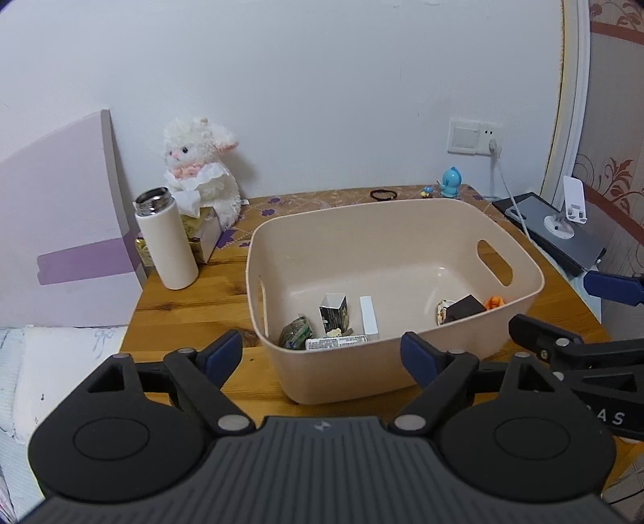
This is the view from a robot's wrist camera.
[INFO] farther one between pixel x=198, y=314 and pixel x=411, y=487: Pixel x=198, y=314
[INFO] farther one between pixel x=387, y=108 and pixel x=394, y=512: Pixel x=387, y=108
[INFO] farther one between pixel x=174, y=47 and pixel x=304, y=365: Pixel x=174, y=47
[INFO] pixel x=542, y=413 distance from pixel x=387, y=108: 652 mm
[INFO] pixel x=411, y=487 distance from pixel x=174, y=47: 686 mm
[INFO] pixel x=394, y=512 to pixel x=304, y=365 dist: 185 mm
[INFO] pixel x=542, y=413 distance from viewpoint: 52 mm
